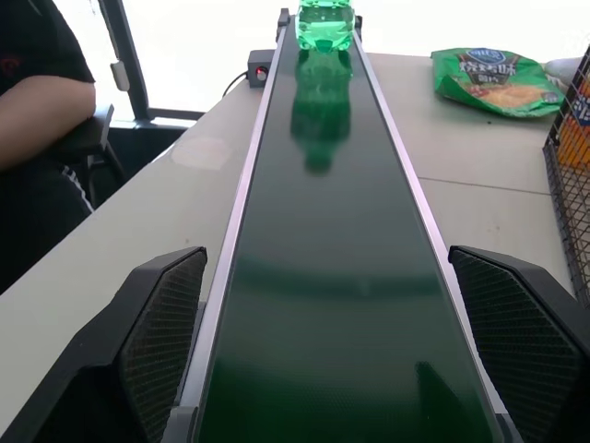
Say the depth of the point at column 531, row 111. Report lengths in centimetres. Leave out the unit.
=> 39.8
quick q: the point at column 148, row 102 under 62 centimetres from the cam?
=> No.
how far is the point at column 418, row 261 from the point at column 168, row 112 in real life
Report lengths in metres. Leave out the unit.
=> 1.087
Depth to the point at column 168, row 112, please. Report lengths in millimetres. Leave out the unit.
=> 1084
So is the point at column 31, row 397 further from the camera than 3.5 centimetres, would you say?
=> Yes.
